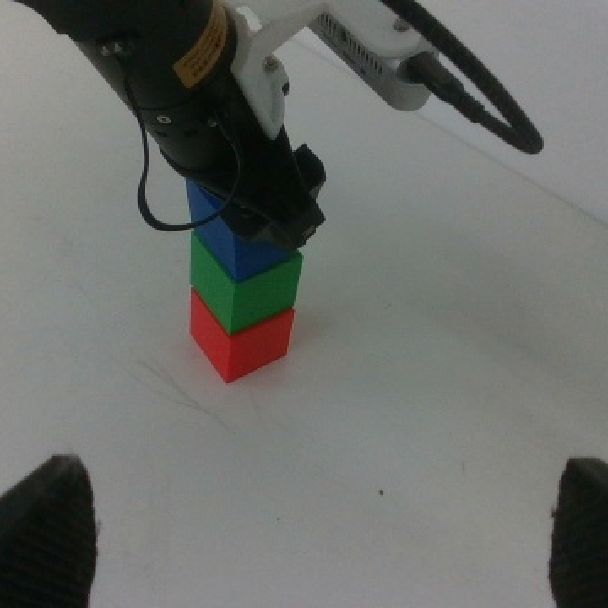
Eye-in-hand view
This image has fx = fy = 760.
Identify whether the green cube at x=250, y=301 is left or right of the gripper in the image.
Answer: left
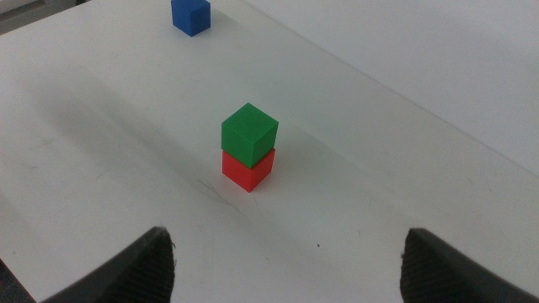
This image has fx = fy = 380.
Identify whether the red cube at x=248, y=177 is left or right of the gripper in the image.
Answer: left
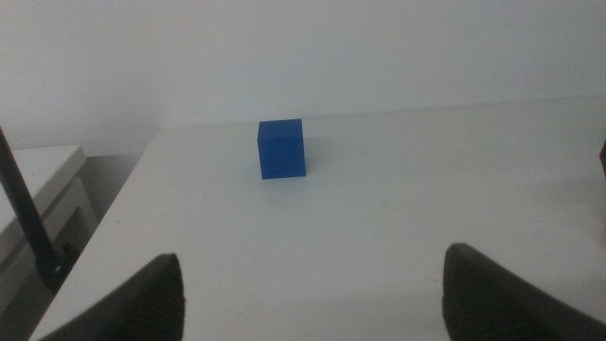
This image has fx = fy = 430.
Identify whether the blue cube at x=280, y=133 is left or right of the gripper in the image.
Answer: left
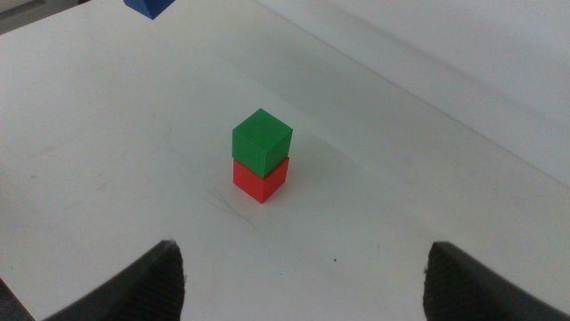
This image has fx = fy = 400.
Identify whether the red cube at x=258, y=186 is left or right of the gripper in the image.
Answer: left
